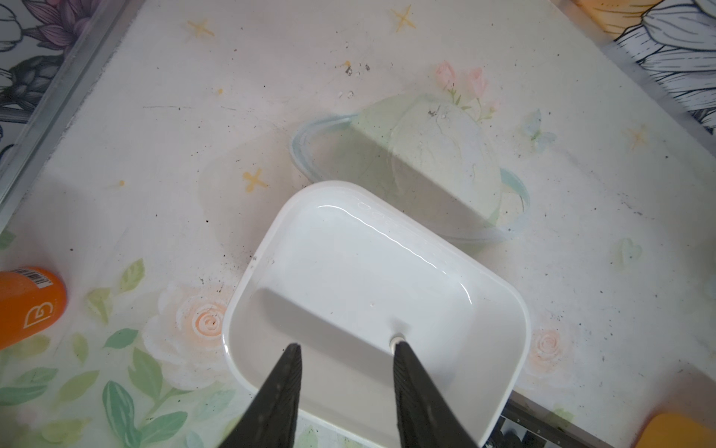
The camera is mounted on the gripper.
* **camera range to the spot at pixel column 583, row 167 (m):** 0.306
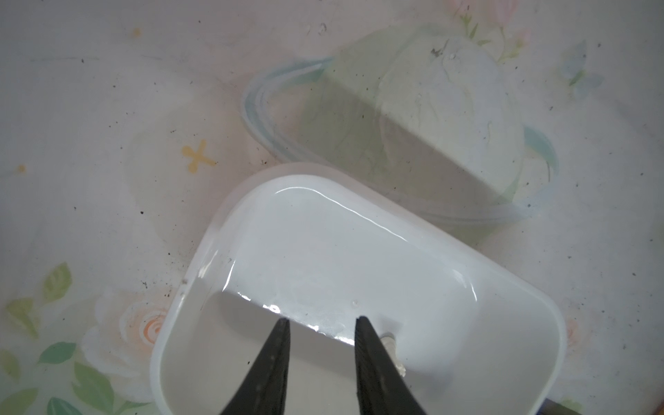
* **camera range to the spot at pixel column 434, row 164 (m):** 0.195
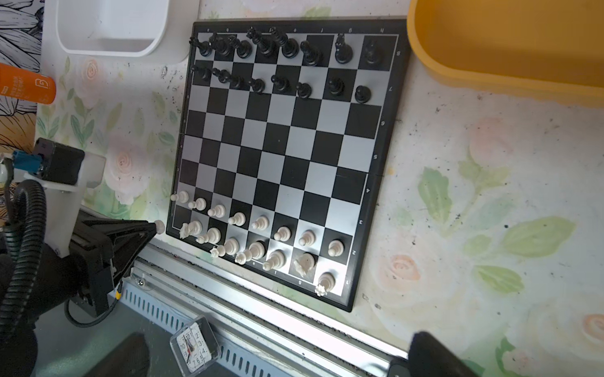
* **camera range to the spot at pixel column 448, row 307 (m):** 0.283
